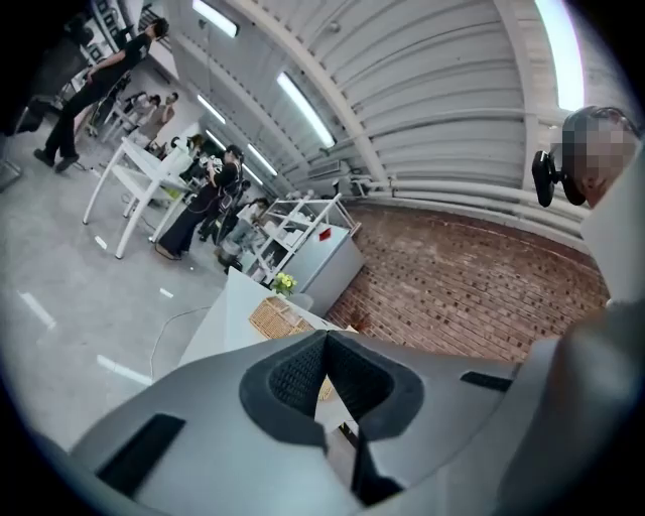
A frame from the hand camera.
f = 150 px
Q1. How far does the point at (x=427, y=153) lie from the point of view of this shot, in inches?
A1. 58.3 inches from the camera.

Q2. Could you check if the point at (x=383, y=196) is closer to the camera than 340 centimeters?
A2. yes

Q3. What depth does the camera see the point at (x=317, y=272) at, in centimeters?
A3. Around 149.4 centimeters.

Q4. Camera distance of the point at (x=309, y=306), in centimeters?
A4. The camera is 118.3 centimeters from the point at (x=309, y=306).

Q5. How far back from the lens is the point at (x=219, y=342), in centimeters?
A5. That's 56.7 centimeters.

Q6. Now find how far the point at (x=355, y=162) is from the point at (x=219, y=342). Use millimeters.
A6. My estimate is 3050 millimeters.

